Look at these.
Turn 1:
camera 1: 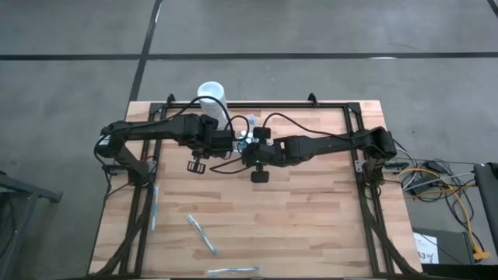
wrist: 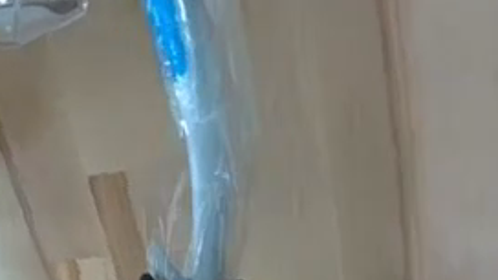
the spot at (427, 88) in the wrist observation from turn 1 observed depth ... 294 mm
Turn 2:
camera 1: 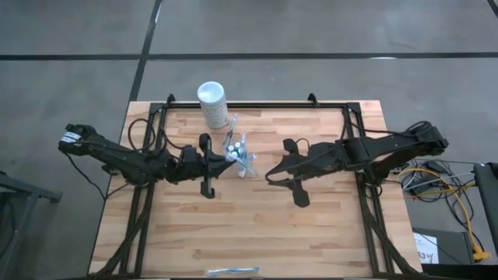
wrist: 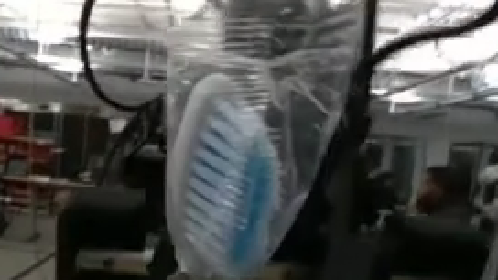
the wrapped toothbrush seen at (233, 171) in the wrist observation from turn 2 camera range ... 93 mm
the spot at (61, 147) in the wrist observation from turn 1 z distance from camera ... 324 mm
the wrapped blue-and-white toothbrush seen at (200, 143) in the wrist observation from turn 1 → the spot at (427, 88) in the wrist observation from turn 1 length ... 213 mm
